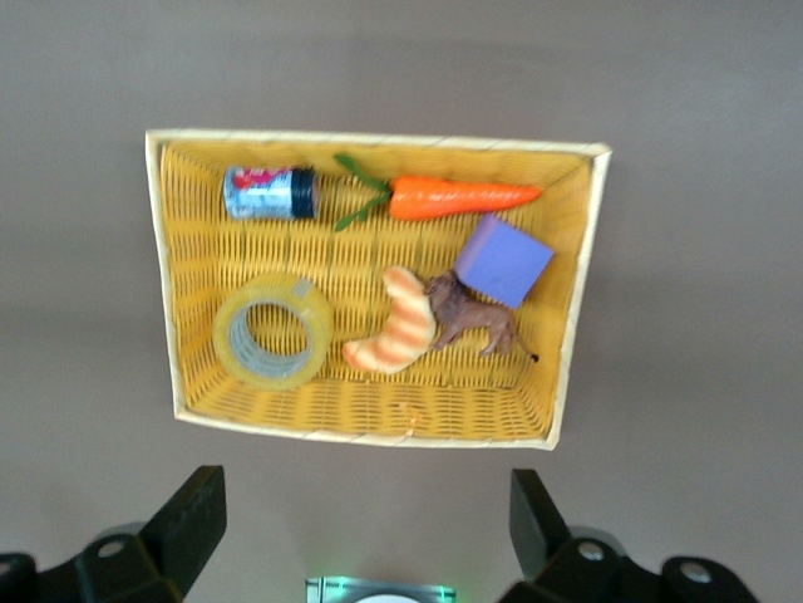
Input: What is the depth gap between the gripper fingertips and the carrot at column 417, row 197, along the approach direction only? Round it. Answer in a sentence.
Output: The fingertips would come level with the carrot at column 417, row 197 after a forward move of 0.29 metres.
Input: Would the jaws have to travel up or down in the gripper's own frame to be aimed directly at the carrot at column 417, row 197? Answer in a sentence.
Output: In gripper coordinates, the vertical direction toward the carrot at column 417, row 197 is up.
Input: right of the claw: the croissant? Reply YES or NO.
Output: YES.
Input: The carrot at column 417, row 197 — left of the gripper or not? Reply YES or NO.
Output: NO.
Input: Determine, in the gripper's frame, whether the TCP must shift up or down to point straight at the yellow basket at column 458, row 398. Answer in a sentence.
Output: In the end effector's frame, the vertical direction toward the yellow basket at column 458, row 398 is down.
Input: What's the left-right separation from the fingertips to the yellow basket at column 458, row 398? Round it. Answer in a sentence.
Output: The horizontal offset in the image from the tool tip to the yellow basket is 0.07 metres to the right.
